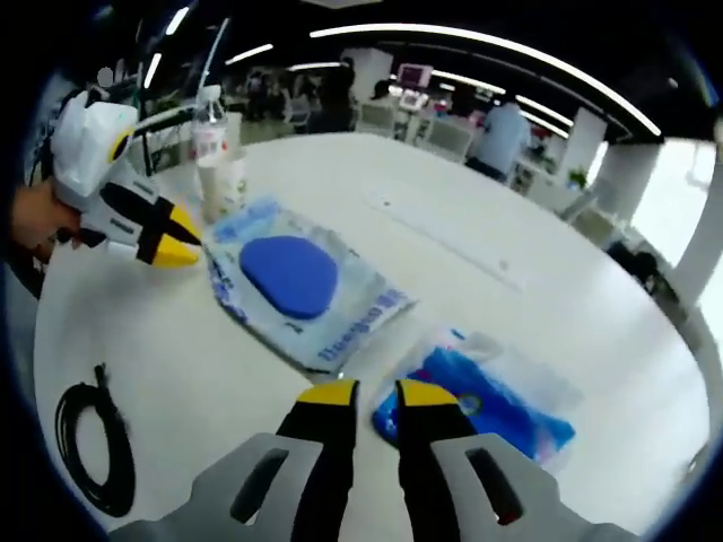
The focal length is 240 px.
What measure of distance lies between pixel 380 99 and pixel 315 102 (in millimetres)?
1442

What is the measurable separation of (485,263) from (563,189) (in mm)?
2787

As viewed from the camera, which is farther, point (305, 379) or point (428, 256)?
point (428, 256)

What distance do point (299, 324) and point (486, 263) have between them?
9.63 inches

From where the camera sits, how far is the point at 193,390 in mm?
116

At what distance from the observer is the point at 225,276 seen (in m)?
0.188

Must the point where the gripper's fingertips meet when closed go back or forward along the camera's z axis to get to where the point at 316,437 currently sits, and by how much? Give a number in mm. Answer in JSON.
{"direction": "back", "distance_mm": 69}

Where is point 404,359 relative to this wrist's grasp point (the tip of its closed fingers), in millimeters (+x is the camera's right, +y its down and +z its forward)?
(13, 9, 45)

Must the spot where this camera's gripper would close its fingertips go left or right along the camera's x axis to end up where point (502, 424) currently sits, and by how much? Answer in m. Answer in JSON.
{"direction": "right", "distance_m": 0.074}

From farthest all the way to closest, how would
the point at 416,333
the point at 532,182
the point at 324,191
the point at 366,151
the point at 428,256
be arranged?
the point at 532,182
the point at 366,151
the point at 324,191
the point at 428,256
the point at 416,333

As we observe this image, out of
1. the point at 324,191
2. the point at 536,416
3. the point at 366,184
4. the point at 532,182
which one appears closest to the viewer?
the point at 536,416

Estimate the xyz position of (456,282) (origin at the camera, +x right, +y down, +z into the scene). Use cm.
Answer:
(9.3, 0.9, 25.2)

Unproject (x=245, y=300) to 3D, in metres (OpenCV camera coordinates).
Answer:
(-0.106, 0.022, 0.181)

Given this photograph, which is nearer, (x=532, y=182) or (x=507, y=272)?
(x=507, y=272)

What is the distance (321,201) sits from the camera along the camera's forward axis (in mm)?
336

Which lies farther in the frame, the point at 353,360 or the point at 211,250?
the point at 211,250

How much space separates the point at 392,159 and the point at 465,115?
228.4 centimetres

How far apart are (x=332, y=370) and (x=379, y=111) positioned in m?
2.960

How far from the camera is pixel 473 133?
6.187 ft

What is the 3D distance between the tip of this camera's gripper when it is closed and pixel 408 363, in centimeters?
4.7

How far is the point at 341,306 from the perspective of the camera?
0.620 feet

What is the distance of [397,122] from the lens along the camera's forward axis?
2667 mm

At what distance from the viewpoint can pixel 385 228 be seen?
307 mm

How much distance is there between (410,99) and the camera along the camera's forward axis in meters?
2.680

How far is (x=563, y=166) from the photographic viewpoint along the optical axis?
11.507ft

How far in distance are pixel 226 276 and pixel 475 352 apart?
206 millimetres

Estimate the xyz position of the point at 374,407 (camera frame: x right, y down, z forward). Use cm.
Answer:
(0.1, 8.7, 14.1)
